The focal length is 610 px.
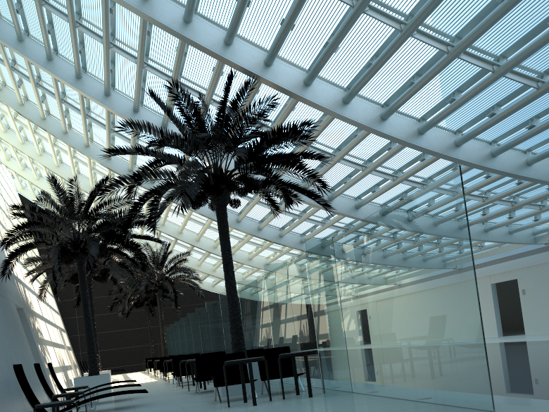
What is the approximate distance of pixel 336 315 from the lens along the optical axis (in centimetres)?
1015

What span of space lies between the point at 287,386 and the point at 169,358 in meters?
12.4

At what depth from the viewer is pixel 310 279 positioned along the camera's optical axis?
10192 millimetres

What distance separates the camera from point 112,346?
40.9 meters

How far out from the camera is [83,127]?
2299 cm

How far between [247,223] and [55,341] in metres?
11.5

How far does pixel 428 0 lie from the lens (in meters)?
10.8

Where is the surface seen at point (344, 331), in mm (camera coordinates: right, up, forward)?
(1179, -2086, 10126)

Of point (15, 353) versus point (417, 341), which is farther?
point (15, 353)

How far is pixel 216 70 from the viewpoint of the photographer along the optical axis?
1514cm

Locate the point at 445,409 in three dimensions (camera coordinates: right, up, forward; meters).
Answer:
(1.97, -2.32, 6.81)

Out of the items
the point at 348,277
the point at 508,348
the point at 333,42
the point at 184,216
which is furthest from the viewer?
the point at 184,216

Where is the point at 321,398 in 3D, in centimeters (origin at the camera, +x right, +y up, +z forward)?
(77, -309, 962)

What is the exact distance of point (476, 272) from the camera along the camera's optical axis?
26.8 metres

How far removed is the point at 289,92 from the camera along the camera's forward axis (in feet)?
46.4

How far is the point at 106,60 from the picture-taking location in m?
17.2

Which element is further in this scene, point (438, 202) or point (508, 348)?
point (508, 348)

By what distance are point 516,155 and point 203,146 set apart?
24.9 ft

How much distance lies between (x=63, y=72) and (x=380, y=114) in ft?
32.9

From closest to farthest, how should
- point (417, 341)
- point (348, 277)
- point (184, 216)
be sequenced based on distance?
point (417, 341)
point (348, 277)
point (184, 216)

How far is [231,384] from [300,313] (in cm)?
219

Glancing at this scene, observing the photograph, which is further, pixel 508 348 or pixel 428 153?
pixel 508 348

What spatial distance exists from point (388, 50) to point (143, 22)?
18.9ft
